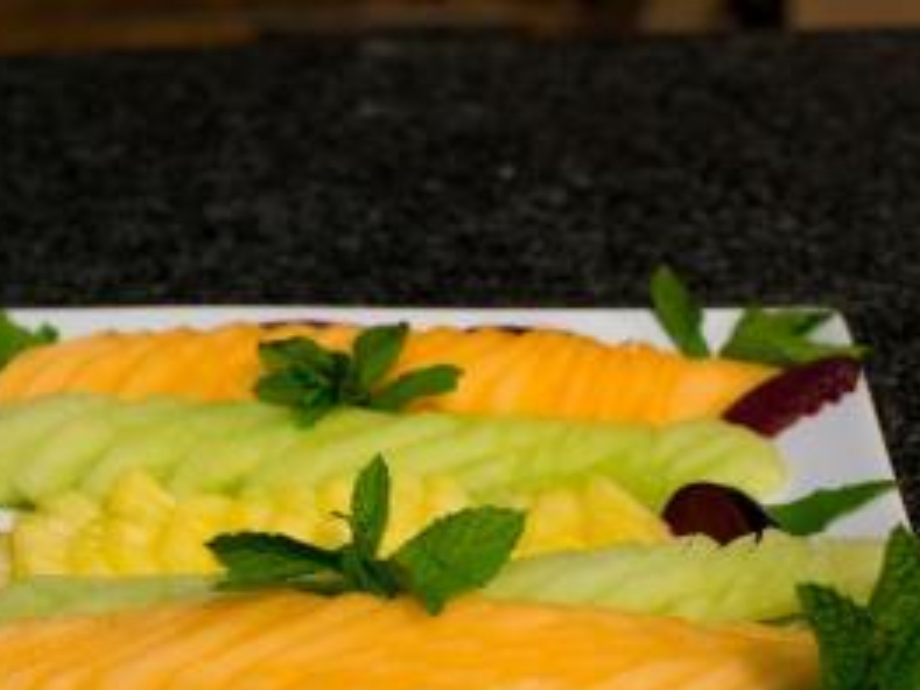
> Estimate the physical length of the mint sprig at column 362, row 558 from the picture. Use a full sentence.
In the real world, the longest dimension of the mint sprig at column 362, row 558 is about 7.6 cm.
